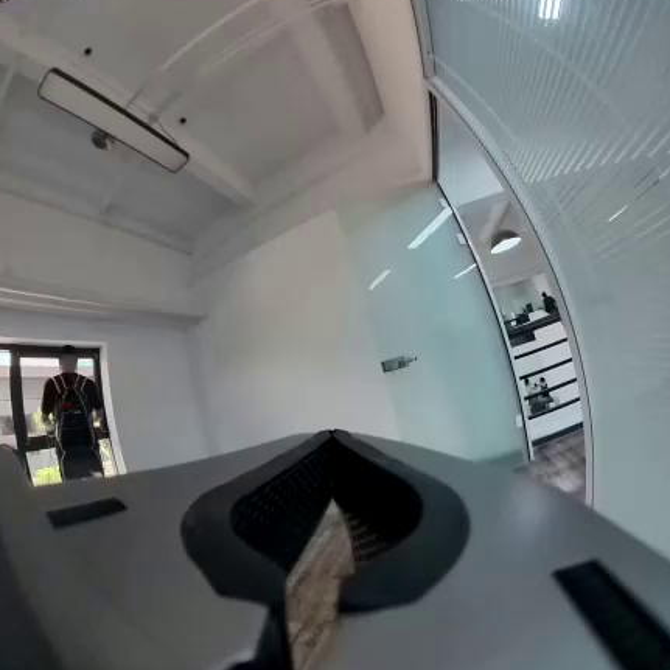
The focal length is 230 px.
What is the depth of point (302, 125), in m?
2.023
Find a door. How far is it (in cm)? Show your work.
Location: (437, 350)
Opposite edges: (377, 344), (491, 312)
Apparent span = √((491 - 377)² + (344 - 312)²) = 118 px
True span ≈ 85.8 cm
Distance = focal length × true span / apparent span = 230 × 85.8 / 118 = 167.2 cm
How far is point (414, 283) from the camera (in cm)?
168.0
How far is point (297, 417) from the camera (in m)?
2.031
